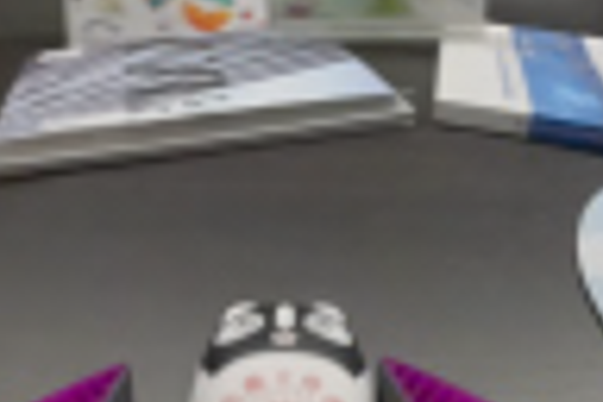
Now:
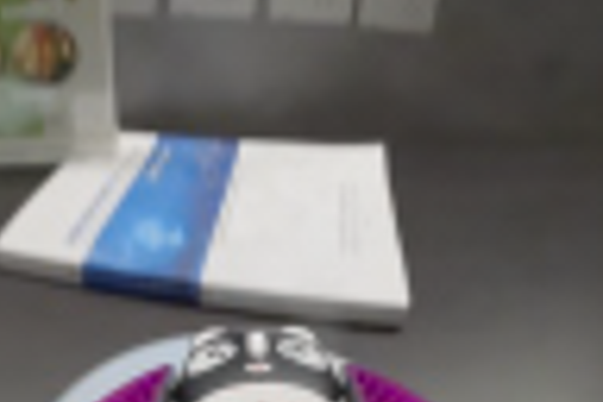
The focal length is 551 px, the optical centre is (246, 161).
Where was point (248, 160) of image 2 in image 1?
[596, 50]
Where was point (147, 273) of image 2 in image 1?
[590, 123]
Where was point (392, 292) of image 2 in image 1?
out of view
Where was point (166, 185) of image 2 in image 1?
[549, 62]
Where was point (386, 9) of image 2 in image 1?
out of view
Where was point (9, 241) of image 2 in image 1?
[448, 94]
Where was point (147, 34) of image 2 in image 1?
out of view
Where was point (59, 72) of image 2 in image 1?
out of view
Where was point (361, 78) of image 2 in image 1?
out of view
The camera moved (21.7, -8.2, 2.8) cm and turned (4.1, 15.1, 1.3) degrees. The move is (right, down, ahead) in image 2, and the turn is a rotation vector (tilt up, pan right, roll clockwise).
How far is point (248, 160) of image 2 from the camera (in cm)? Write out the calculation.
Match in image 1: (596, 50)
Lens distortion: too large to triangulate
Depth: about 52.2 cm
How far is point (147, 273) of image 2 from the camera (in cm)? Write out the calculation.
Match in image 1: (590, 123)
Lens distortion: too large to triangulate
Depth: about 36.6 cm
